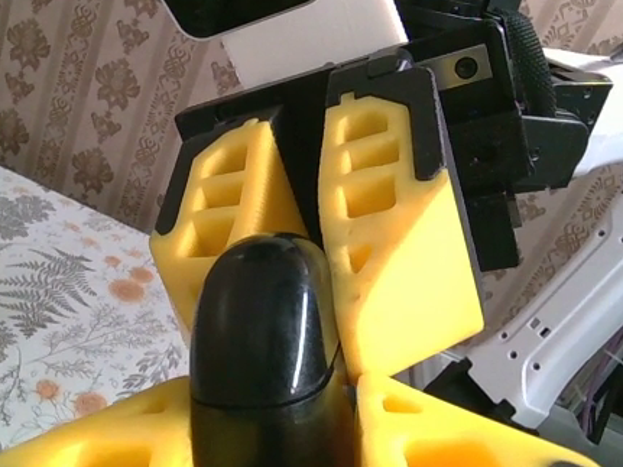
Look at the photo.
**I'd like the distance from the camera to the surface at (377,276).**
That's 3.7 inches.

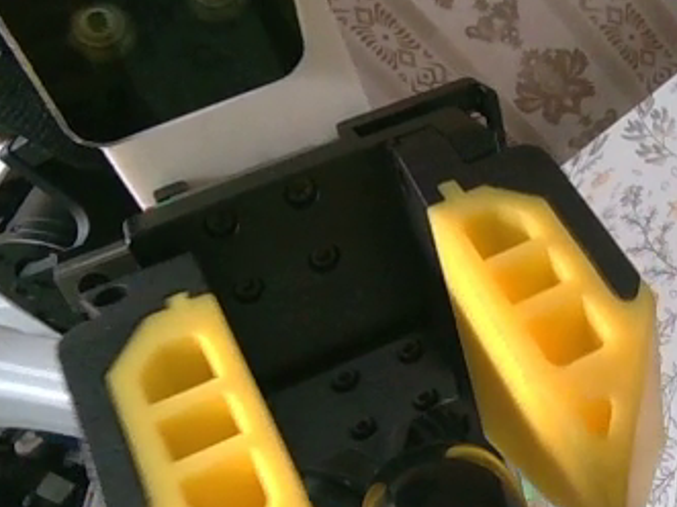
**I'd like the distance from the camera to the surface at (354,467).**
That's 6.1 inches.

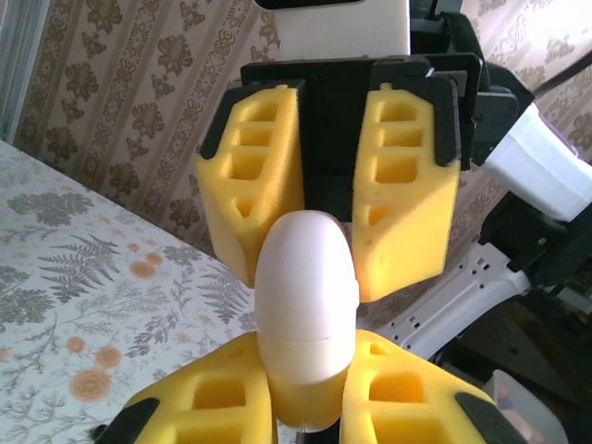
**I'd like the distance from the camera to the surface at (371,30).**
That's 5.3 inches.

